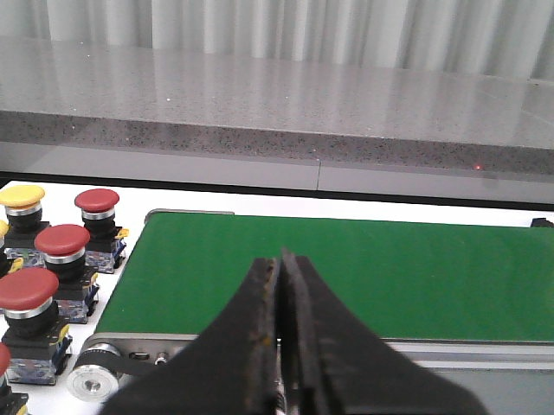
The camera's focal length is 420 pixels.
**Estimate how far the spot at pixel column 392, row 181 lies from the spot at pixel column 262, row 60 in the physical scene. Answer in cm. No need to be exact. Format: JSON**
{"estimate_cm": 62}

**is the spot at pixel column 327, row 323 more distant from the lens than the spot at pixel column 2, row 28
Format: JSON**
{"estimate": false}

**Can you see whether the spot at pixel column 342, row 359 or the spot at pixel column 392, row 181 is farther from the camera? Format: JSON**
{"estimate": "spot at pixel column 392, row 181"}

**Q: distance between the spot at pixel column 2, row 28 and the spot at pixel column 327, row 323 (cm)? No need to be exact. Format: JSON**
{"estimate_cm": 130}

